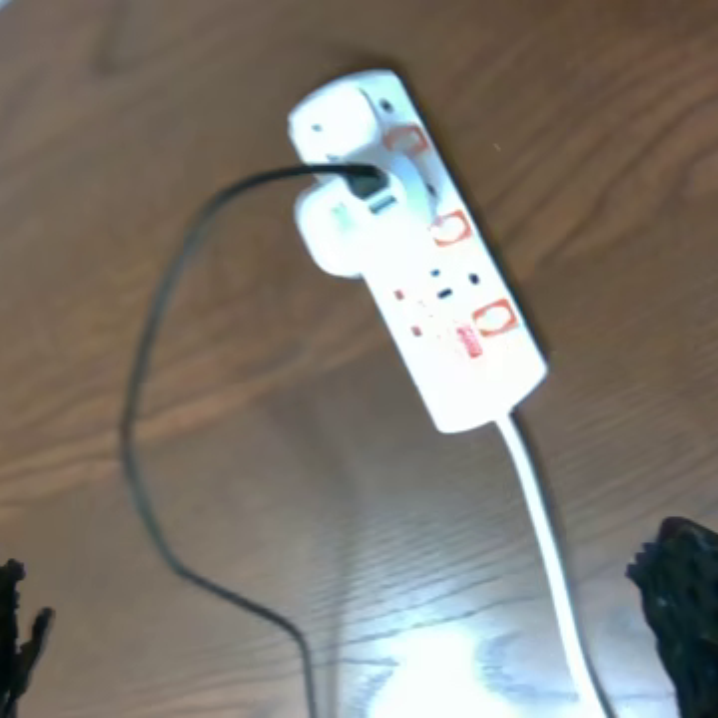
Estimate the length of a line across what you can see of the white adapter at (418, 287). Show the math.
Physical size: about 20.6 cm
Opposite edges: (317, 92), (488, 421)
Size in pixels = sqrt((488 - 317)^2 + (421 - 92)^2) = 371 px
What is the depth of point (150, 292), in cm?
43.8
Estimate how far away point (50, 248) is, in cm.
46.3
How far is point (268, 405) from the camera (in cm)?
41.2
